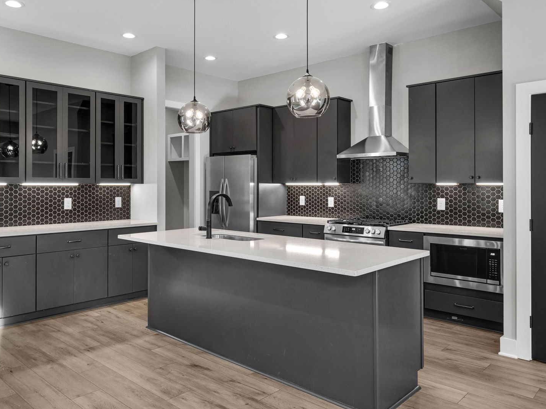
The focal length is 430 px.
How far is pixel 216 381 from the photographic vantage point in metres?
2.96

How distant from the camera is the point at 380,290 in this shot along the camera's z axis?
2.52 m

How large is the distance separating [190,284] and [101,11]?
2737 millimetres

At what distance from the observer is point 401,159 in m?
5.19

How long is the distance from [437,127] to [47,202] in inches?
170

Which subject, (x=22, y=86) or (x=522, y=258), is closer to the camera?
(x=522, y=258)

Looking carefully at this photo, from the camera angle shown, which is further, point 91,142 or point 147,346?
point 91,142

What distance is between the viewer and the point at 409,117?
4.74 m

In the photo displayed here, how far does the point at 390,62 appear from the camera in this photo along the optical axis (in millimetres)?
5127

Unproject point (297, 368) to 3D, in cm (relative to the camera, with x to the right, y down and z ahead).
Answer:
(15, 106, 287)

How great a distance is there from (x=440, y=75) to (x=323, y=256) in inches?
126

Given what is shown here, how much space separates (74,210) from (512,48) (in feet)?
15.4

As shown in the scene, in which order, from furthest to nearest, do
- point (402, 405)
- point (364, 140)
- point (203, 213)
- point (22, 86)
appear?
point (203, 213)
point (364, 140)
point (22, 86)
point (402, 405)

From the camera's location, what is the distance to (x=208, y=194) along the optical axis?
6190 mm

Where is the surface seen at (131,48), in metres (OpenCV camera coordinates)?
(-1.74, -1.92, 5.15)

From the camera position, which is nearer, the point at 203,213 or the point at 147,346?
the point at 147,346

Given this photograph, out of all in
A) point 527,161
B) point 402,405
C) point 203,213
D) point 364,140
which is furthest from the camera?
point 203,213

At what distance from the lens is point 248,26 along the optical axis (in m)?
4.52

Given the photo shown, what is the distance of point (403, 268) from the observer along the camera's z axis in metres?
2.75

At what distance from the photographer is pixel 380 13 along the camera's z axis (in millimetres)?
4197

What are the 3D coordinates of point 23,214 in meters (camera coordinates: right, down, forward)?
(-2.72, 0.11, 4.57)

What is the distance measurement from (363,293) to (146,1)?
3187 millimetres

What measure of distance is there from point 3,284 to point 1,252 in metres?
0.30
